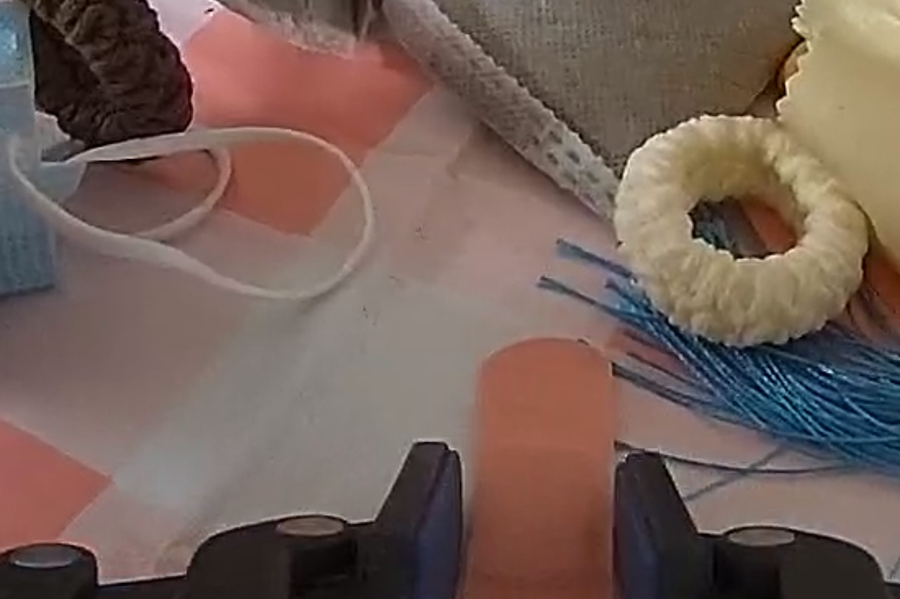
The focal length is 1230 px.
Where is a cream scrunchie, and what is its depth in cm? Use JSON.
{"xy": [720, 297], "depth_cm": 17.8}
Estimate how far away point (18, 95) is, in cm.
16.2
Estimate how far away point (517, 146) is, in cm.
21.3
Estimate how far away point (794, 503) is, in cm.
16.9
